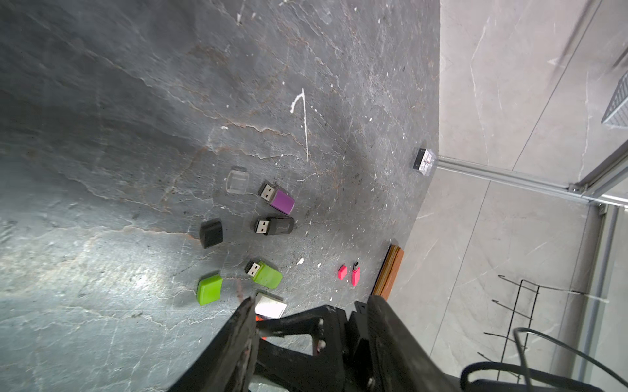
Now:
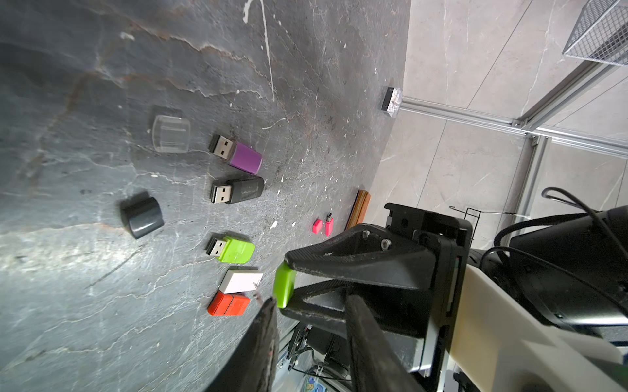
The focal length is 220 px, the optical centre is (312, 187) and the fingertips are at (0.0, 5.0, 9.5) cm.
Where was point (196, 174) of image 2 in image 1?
[247, 209]
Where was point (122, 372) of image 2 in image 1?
[173, 355]
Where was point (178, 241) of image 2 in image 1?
[228, 257]
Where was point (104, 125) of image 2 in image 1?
[203, 175]
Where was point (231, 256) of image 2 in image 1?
[262, 279]
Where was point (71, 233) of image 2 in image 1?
[173, 237]
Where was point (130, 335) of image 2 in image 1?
[185, 324]
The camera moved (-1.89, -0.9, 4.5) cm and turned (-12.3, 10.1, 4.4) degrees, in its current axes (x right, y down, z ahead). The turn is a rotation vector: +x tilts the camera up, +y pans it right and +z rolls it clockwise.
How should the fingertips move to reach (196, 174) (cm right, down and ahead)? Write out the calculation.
In image 1: (247, 209)
Lens distortion: small
Corrected for the turn = (247, 209) rotated by (12.3, -10.1, -4.4) degrees = (202, 168)
Disparity in x = 202 - 196 = 6 px, too small to triangulate
Depth by eye ~ 13.7 cm
Right of the camera = (x - centre x) * depth / focal length = (196 - 312) * 13.7 / 220 = -7.2 cm
Down from the camera = (y - centre y) * depth / focal length = (174 - 187) * 13.7 / 220 = -0.8 cm
Offset = (right, down, depth) - fingertips = (-7.2, -0.8, 13.7) - (0.0, 5.0, 9.5) = (-7.2, -5.8, 4.2) cm
Would the fingertips close on that exact spot? no
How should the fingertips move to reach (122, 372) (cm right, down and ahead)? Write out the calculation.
In image 1: (173, 355)
Lens distortion: small
Corrected for the turn = (173, 355) rotated by (12.3, -10.1, -4.4) degrees = (149, 316)
Disparity in y = 316 - 372 = -56 px
Pixels from centre = 316 - 187 = 129 px
Depth = (focal length * move down - pixels from centre * move ahead) / disparity = (220 * (-0.9) - 129 * 4.5) / (-56) = (-198 - 580.5) / (-56) = -778.5 / (-56) = 13.9 cm
Right of the camera ~ -12.0 cm
Down from the camera ~ 11.0 cm
Offset = (right, down, depth) - fingertips = (-12.0, 11.0, 13.9) - (0.0, 5.0, 9.5) = (-12.0, 6.0, 4.4) cm
Would the fingertips close on that exact spot? no
